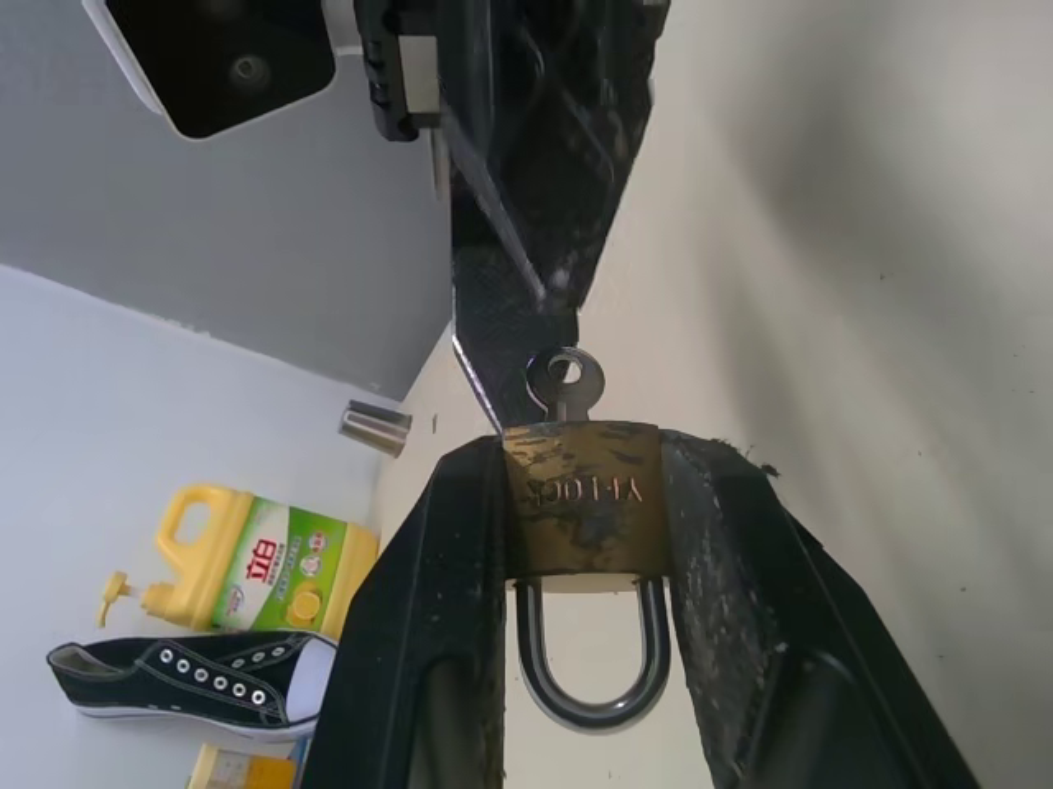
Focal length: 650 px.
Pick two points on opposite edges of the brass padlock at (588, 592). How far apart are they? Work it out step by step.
True size ≈ 5.7 cm
Opposite edges: (585, 353), (590, 728)
Apparent size = √((590 − 585)² + (728 − 353)²) = 375 px
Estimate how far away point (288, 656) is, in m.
0.648
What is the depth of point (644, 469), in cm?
9.0
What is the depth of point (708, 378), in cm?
25.4
